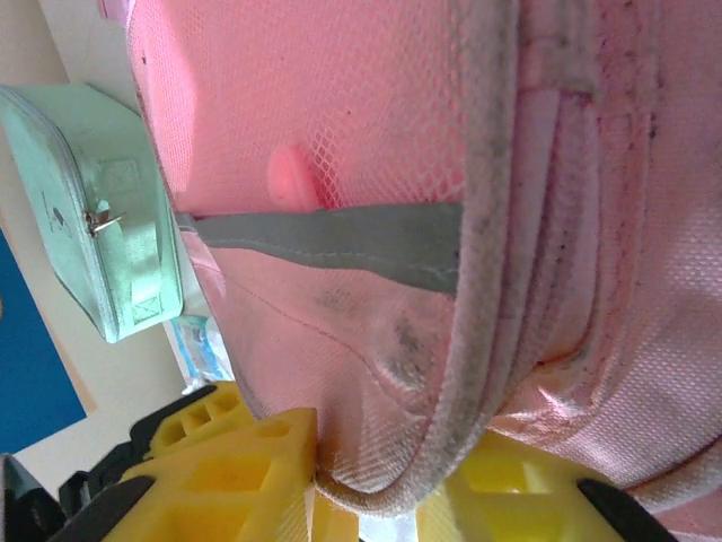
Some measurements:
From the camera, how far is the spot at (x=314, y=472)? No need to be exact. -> ~80 mm
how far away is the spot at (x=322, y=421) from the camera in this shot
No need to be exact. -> ~88 mm
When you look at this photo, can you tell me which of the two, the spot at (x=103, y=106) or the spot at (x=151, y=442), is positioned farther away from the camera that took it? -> The spot at (x=103, y=106)
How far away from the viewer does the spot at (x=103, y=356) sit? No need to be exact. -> ~657 mm
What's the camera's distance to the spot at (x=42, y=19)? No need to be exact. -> ~598 mm
